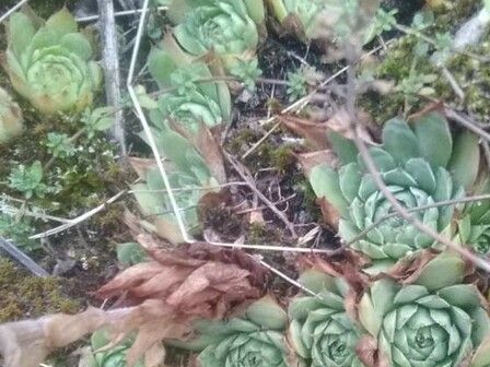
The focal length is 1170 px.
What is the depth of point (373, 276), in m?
0.443
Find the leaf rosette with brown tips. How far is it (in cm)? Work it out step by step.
Location: (405, 178)
Opposite edges: (337, 226), (475, 139)
Size in the image = √((475 - 337)² + (226 - 139)²) = 163 px
Real size ≈ 6.2 cm
Distance from the camera = focal length × real size / size in the image = 1170 × 6.2 / 163 = 44.5 cm
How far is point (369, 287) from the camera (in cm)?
44.1
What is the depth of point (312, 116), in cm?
47.0
